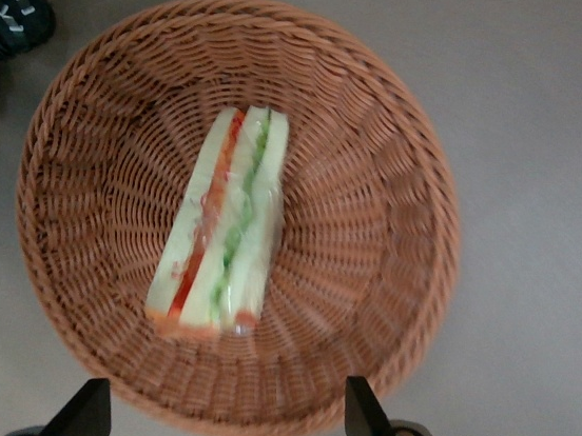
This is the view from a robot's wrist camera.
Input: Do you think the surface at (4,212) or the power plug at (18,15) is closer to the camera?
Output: the power plug at (18,15)
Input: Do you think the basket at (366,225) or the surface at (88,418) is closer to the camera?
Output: the surface at (88,418)
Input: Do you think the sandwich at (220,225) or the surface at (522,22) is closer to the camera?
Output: the sandwich at (220,225)
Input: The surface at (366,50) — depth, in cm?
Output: approximately 23.1 cm
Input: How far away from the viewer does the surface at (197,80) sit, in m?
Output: approximately 0.286 m
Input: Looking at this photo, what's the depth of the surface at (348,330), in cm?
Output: approximately 29.5 cm
